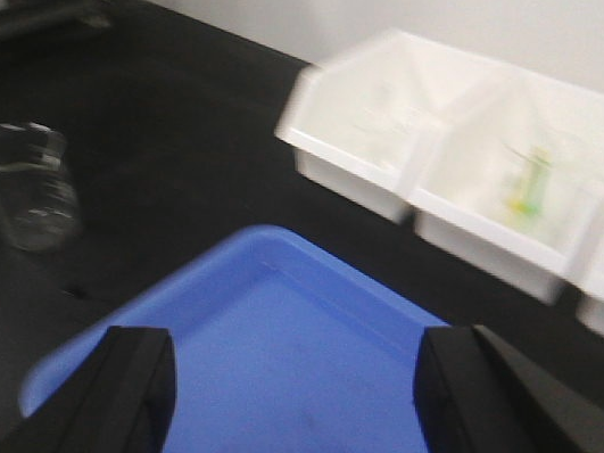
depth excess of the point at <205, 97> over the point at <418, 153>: 25.4 cm
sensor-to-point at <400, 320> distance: 45.1 cm
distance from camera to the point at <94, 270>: 51.8 cm
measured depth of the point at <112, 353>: 10.5 cm
